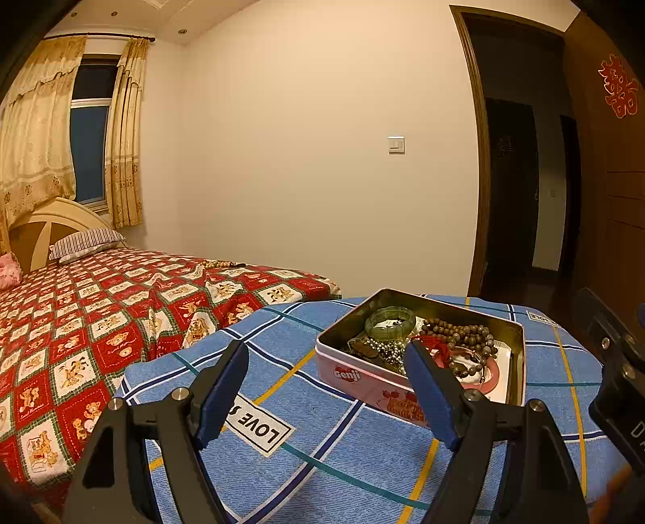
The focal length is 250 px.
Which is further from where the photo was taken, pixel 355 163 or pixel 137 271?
pixel 355 163

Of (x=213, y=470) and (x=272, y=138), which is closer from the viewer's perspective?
(x=213, y=470)

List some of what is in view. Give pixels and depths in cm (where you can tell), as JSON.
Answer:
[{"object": "blue cloth", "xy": [347, 456], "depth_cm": 15.0}, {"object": "red-quilted bed", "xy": [81, 323]}, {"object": "green bangle", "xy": [389, 323]}, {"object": "tin", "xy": [363, 375], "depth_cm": 19.5}]

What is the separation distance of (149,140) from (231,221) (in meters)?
1.183

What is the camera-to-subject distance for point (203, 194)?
1766mm

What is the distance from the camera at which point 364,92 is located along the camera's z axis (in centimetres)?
106.4

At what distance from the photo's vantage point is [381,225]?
1290 millimetres

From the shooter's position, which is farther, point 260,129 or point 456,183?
point 260,129

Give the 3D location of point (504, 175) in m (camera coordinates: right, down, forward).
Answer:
(1.915, -1.090, 1.967)

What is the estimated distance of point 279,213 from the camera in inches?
60.17

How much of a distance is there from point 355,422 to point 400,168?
1.237 m

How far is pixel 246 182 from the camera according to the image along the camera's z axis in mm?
1559

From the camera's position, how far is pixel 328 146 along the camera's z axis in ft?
4.138

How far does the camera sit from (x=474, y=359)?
22.2cm

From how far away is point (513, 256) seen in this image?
7.171 feet

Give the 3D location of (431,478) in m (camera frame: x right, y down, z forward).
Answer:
(0.076, 0.142, 0.121)

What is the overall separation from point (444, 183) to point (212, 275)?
1116 mm

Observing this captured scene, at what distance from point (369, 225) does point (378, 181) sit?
0.811 ft
